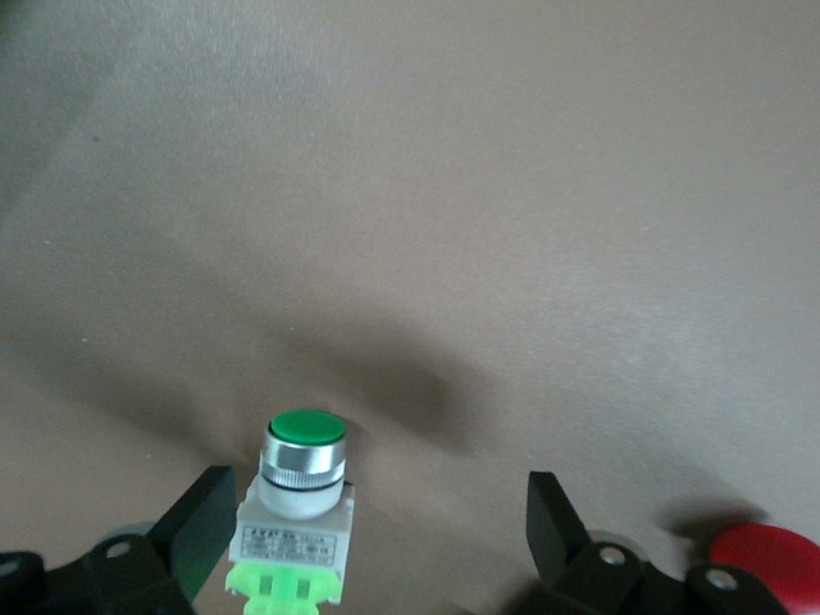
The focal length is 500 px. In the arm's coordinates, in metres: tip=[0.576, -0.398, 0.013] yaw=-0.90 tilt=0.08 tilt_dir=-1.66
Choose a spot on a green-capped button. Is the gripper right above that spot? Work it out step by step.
Green-capped button: at (309, 428)
Spot straight below the gripper: (383, 474)
Gap right in the picture ≈ -0.023 m
Gap up in the picture ≈ 0.026 m
Picture right, in the arm's axes = (cos(yaw), sin(yaw)) = (cos(-0.90), sin(-0.90)) = (0.622, -0.783)
Picture up, in the arm's axes = (-sin(yaw), cos(yaw)) = (0.783, 0.622)
Move = gap right × picture right + gap up × picture up = -0.023 × (0.622, -0.783) + 0.026 × (0.783, 0.622) = (0.006, 0.034) m
Target = tip + move = (0.576, -0.398) + (0.006, 0.034) = (0.582, -0.364) m
Distance to move = √(0.006² + 0.034²) = 0.035 m
Lined up (within 0.02 m)? 0.035 ≥ 0.02, so no
